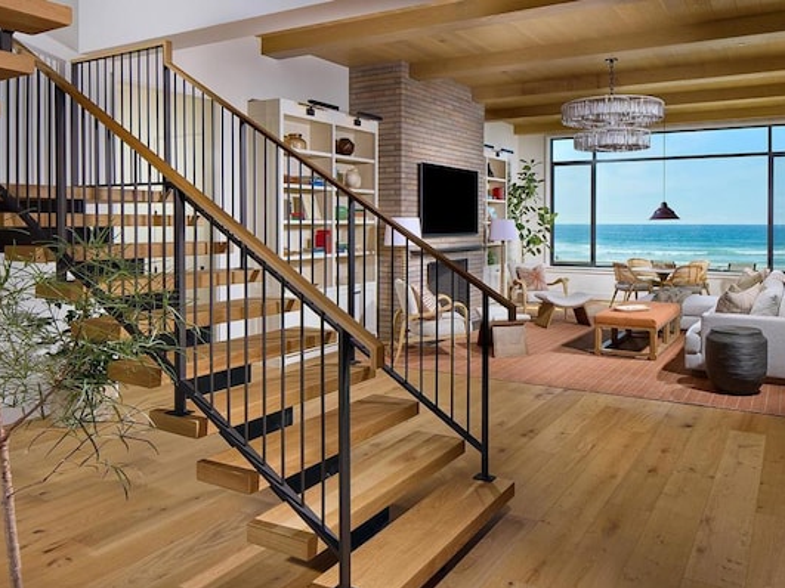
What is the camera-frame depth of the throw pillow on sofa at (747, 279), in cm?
764.5
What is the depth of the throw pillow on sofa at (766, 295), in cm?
621.1
